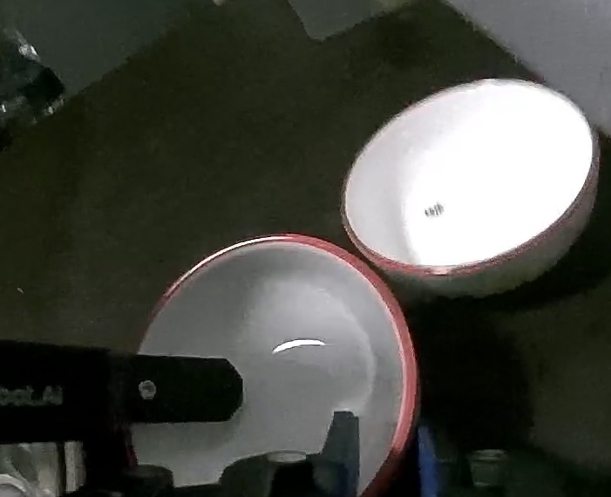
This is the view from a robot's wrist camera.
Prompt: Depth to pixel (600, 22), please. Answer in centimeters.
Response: 19.7

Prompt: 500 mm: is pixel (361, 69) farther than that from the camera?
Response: No.

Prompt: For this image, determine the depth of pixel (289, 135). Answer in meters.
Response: 0.337

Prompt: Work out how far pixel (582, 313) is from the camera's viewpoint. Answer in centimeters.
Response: 18.9

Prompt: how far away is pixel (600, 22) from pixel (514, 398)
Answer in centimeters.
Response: 13.0

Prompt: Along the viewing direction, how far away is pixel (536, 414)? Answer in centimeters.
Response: 17.6

